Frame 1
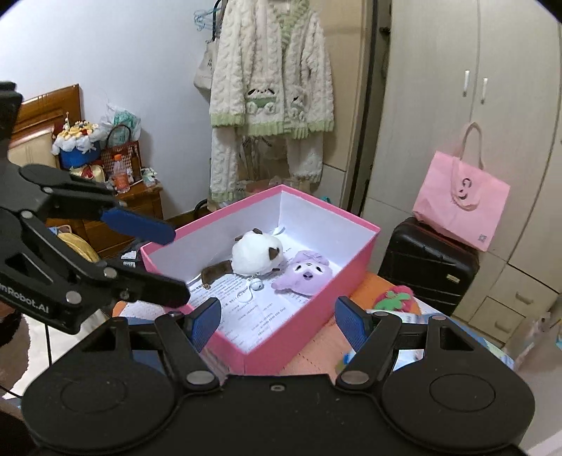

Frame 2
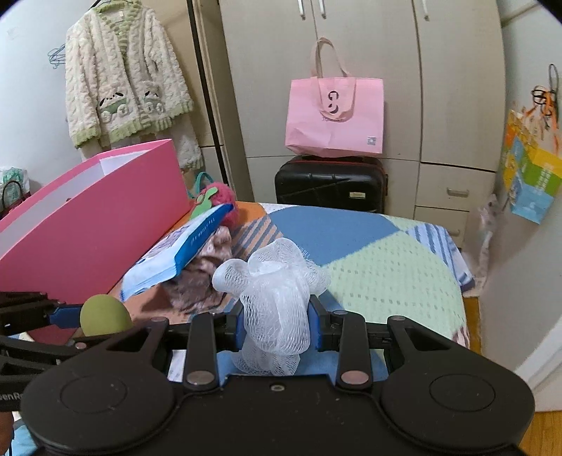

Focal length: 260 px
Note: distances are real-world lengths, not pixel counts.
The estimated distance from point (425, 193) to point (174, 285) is 99.0 cm.
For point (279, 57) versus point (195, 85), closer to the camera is point (279, 57).
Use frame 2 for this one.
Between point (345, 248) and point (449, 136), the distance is 81.9 cm.
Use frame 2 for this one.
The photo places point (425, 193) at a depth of 89.2 cm.
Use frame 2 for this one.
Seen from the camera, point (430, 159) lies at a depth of 80.8 cm.
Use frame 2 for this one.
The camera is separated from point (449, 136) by 72.8 cm.
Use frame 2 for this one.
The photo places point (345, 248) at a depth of 25.9 cm.
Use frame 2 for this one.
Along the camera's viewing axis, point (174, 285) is 19.4 cm out.
